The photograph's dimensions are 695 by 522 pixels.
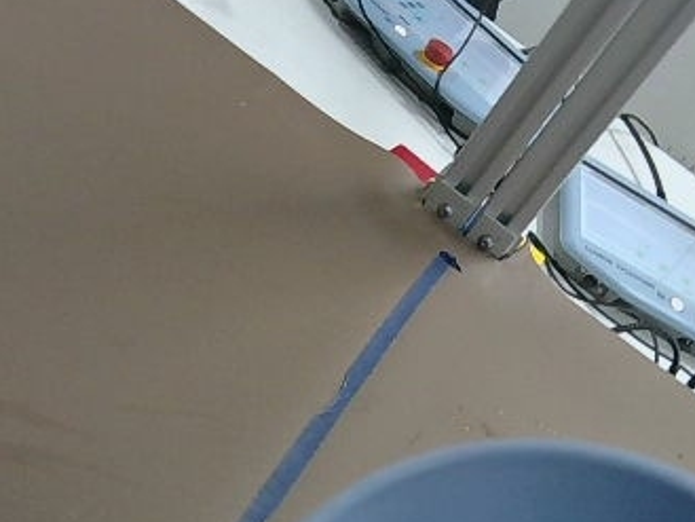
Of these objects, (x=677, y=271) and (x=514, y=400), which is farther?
(x=677, y=271)

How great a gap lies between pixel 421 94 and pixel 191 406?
0.630m

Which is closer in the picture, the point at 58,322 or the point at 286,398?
the point at 58,322

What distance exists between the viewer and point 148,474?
14.94 inches

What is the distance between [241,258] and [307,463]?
124 millimetres

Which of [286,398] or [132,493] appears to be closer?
[132,493]

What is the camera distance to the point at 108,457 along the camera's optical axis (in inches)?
14.81

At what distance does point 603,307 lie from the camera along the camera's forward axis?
0.852 meters

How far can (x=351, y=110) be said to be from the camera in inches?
35.76

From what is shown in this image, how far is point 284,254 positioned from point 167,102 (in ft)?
0.396

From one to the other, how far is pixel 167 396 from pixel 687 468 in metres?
0.321

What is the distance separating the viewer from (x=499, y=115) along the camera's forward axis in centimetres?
57.6

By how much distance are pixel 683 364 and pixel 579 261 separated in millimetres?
135

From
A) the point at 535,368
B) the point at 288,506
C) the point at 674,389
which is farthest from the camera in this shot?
the point at 674,389

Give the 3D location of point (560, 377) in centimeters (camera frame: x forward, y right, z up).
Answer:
(56.7, 12.6, -6.9)

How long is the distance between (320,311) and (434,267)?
10.7 cm

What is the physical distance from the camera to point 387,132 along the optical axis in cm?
91.5

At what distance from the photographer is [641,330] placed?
853 mm

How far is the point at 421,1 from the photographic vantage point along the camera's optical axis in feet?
3.661

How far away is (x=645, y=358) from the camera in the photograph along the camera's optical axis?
2.074 feet

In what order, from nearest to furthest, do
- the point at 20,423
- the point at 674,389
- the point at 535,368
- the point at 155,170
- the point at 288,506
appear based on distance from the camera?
the point at 20,423, the point at 288,506, the point at 155,170, the point at 535,368, the point at 674,389

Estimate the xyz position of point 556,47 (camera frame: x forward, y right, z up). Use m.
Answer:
(0.546, 0.117, 0.120)

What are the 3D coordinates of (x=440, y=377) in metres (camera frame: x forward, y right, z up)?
(0.512, 0.049, -0.061)
